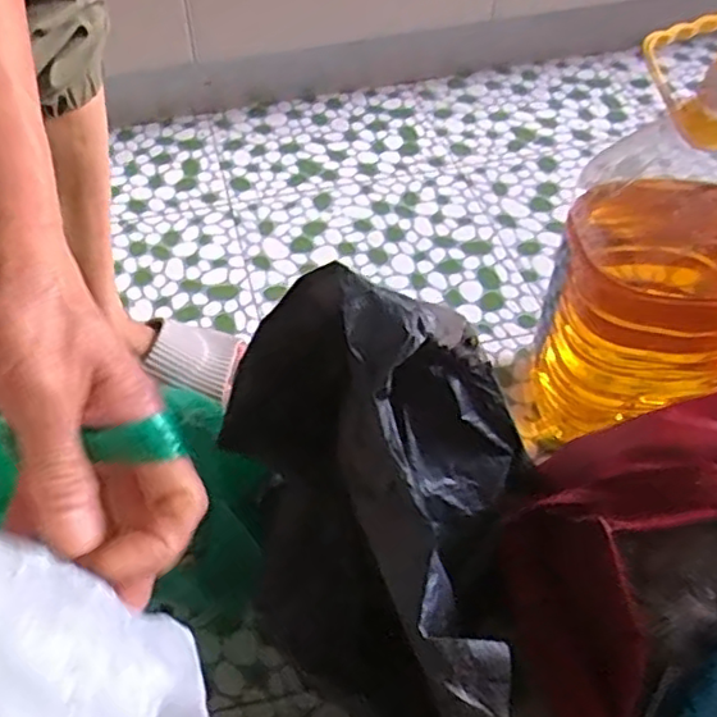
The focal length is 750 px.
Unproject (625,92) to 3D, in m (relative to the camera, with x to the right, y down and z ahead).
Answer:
(0.404, -0.405, 1.191)

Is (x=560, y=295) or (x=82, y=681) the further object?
(x=560, y=295)

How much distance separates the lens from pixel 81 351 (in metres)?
0.26

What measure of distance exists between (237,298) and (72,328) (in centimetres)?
59.3

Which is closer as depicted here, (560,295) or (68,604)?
(68,604)

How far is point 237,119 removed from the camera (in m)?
1.11

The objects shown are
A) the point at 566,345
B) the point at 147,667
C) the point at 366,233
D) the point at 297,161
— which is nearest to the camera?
the point at 147,667

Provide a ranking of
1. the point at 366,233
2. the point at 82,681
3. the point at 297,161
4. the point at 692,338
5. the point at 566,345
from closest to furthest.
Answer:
the point at 82,681
the point at 692,338
the point at 566,345
the point at 366,233
the point at 297,161

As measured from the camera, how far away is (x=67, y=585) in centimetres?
23.8

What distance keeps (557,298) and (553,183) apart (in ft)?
1.35

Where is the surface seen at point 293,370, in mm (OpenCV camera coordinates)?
(-27, 5, 306)

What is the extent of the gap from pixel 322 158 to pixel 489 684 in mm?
838

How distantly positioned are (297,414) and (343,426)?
2.2 centimetres

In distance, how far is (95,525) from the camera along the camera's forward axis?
0.830ft

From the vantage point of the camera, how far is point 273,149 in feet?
3.47

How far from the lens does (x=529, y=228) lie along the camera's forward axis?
0.95 metres

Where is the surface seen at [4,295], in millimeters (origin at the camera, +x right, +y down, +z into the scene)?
(-121, -22, 251)

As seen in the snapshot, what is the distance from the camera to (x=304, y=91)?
1.15 meters

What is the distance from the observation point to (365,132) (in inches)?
43.21

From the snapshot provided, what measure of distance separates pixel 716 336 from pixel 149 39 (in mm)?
776

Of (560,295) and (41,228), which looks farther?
(560,295)

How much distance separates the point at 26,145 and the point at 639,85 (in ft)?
3.63

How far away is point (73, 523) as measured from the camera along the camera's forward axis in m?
0.25
